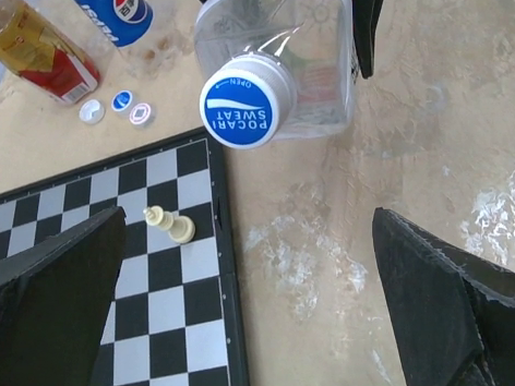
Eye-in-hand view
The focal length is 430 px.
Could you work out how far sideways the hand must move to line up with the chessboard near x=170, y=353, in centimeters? left by 7.6 cm
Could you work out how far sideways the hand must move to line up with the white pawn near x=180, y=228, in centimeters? left by 7.3 cm
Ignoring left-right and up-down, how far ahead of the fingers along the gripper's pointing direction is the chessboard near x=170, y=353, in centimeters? 2.9 cm
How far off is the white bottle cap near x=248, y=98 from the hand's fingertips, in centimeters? 4.2 cm
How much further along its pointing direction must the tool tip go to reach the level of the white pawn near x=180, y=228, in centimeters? 12.4 cm
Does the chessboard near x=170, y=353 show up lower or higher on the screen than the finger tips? lower
